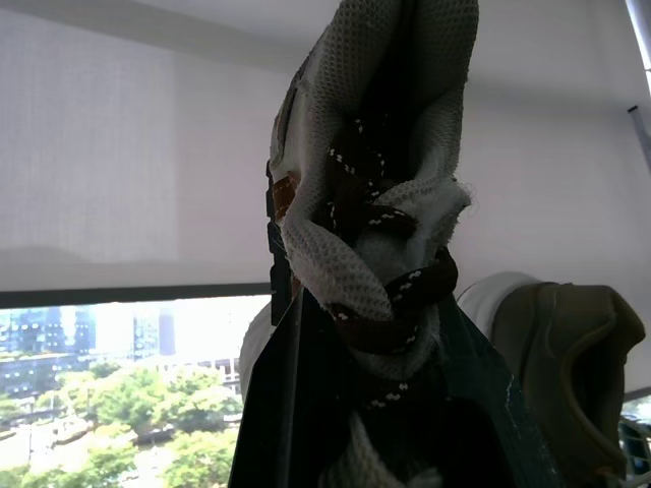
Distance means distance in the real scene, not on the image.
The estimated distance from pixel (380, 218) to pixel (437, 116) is 2.7 cm.
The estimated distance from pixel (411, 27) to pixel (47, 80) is 106.9 cm.
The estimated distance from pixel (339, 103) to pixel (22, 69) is 108.8 cm.
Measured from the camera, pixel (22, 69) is 86.7 cm away.
